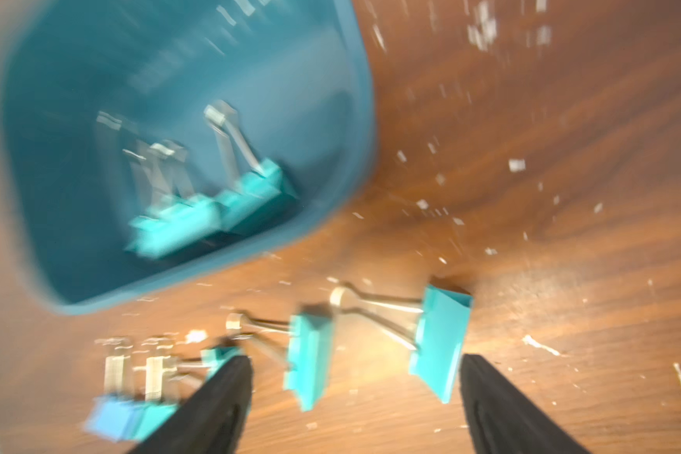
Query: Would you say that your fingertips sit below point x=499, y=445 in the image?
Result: No
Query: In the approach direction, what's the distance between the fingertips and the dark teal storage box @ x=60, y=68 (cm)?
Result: 14.7
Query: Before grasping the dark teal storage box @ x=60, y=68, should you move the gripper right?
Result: No
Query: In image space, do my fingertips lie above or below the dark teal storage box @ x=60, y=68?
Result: Below
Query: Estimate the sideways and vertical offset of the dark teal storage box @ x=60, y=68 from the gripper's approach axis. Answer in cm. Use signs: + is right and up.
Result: (-20.4, 9.6)
